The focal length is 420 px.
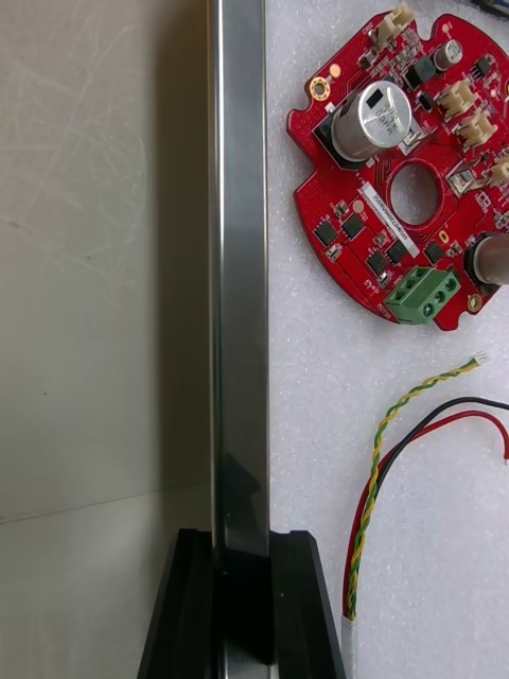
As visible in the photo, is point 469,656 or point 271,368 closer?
point 271,368

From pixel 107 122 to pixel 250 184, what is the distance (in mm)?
53

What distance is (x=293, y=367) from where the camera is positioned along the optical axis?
12.2 cm

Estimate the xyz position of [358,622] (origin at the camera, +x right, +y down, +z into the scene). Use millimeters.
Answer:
(37, 91, 133)

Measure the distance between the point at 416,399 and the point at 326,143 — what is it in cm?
8.4

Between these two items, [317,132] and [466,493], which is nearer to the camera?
[317,132]

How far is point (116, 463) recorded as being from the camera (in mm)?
116

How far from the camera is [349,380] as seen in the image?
129mm

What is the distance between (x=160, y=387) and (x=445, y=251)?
97mm

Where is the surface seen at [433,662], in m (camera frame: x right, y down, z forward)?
(0.065, 0.112, 0.144)

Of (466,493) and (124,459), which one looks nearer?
(124,459)

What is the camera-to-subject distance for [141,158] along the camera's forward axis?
117 mm

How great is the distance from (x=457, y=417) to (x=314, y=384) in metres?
0.058

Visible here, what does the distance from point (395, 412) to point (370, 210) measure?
0.063 m

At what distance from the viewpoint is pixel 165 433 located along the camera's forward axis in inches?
4.76

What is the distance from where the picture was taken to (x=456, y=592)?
14.7 cm

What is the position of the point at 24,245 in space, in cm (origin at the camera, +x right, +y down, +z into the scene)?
(-5.7, -2.4, 10.7)

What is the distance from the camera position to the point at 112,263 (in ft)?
0.376

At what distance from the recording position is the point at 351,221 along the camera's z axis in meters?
0.121

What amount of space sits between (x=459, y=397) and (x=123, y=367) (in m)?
0.112

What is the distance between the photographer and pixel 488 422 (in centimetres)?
15.0
